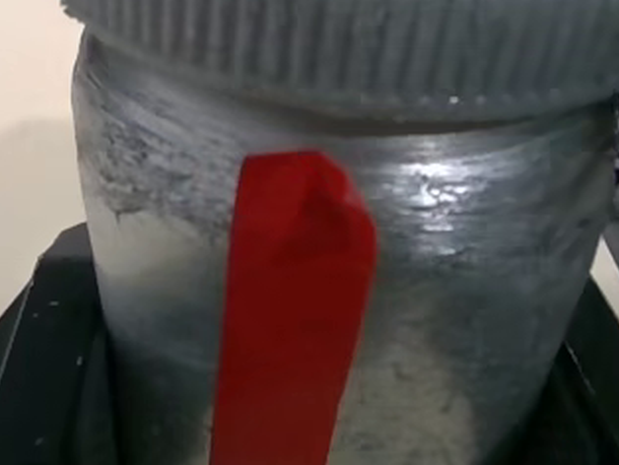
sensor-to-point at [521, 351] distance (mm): 63
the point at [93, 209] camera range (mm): 62
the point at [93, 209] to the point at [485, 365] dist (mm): 33
